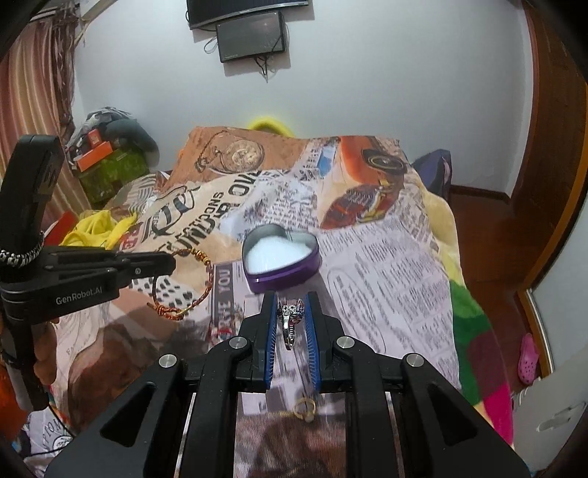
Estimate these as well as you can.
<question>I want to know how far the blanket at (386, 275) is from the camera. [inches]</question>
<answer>10.1</answer>
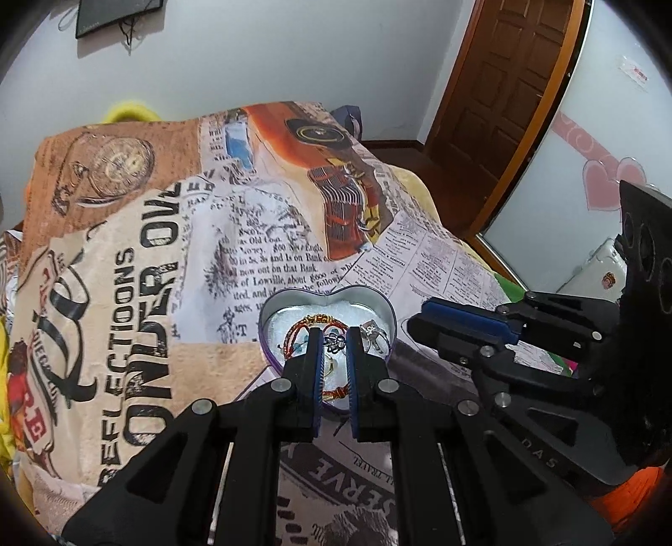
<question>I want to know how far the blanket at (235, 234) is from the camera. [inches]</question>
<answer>8.8</answer>
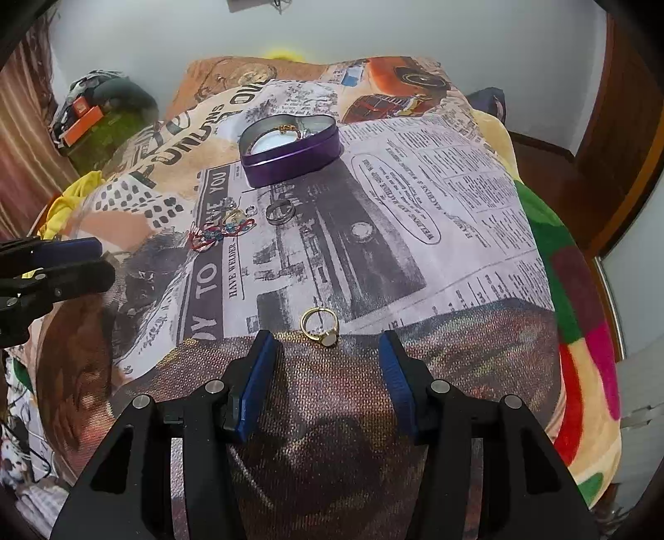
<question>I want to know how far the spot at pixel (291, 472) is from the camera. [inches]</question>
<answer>3.1</answer>
